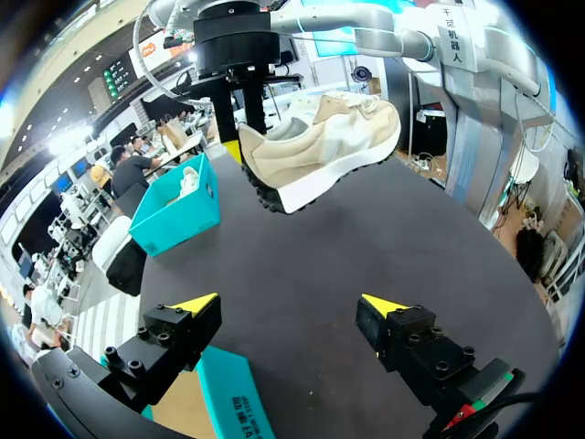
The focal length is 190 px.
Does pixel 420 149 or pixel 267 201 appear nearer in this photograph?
pixel 267 201

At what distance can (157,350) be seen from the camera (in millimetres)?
45

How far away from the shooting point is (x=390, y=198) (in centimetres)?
47.6

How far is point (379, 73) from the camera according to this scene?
4.525 ft

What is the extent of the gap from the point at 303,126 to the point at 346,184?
0.375 meters

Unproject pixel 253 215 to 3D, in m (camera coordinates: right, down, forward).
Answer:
(-0.109, -0.026, 0.567)

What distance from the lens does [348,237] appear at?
426 millimetres

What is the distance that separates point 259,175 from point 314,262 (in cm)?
24.5

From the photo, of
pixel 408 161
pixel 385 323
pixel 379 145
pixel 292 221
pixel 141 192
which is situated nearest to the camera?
pixel 385 323

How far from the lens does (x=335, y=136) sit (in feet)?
0.687

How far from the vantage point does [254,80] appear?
0.150 metres

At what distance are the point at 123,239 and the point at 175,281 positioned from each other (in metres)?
1.011

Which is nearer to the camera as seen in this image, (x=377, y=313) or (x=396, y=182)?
(x=377, y=313)

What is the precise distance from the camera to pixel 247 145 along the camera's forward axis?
0.203 meters

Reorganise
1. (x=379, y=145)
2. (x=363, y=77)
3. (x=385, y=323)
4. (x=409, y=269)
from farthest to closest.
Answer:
(x=363, y=77), (x=409, y=269), (x=379, y=145), (x=385, y=323)

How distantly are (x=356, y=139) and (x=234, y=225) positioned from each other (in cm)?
43.4

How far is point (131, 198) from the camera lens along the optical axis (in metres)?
1.365

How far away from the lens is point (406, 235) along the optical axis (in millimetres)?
384

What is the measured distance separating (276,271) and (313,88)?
9.179ft

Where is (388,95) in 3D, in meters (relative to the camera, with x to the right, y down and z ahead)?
(1.020, -1.333, 1.483)

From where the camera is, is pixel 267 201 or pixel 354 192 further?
pixel 354 192

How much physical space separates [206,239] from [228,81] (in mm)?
487

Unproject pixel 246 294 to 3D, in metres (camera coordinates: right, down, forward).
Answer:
(-0.094, 0.149, 0.388)
